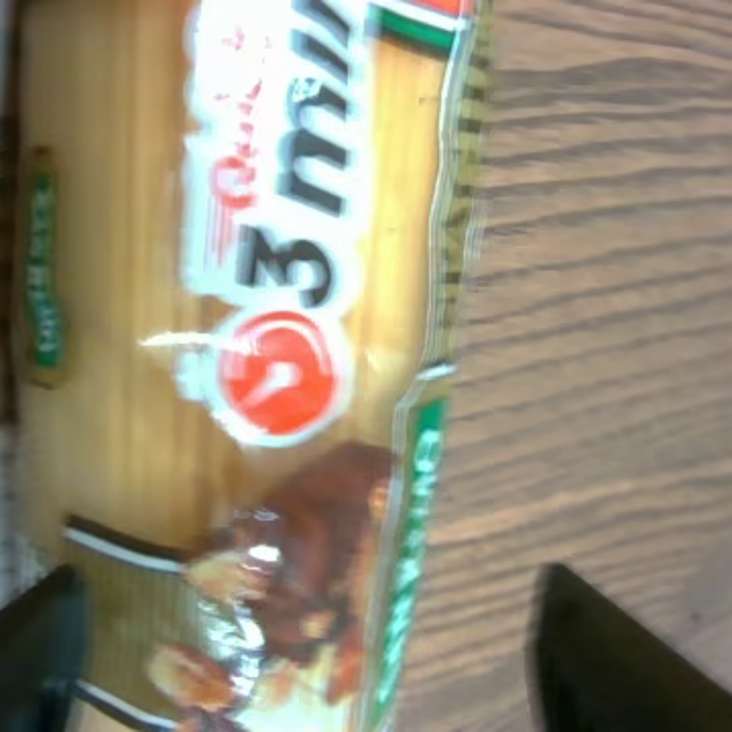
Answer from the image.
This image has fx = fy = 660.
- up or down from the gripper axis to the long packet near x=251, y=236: up
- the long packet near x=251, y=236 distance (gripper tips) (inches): 2
